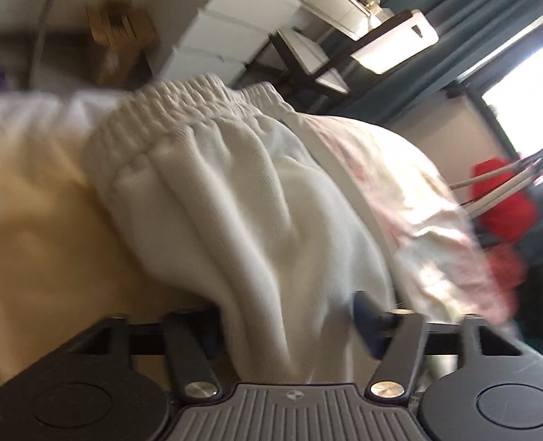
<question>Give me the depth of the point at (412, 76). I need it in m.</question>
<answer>The camera is separated from the point at (412, 76) by 1.671 m.</answer>
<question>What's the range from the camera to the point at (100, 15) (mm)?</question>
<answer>In camera coordinates, the point at (100, 15) has a depth of 1013 mm.</answer>
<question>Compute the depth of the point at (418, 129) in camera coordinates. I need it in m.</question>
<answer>In camera coordinates, the point at (418, 129) has a depth of 1.801 m.</answer>
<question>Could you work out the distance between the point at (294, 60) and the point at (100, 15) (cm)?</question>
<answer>A string stretched from the point at (294, 60) to the point at (100, 15) would measure 93.6 cm.</answer>
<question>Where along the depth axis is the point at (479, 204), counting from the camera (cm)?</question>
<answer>In this image, the depth of the point at (479, 204) is roughly 118.3 cm.</answer>
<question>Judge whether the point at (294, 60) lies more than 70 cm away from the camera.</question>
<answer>Yep.</answer>
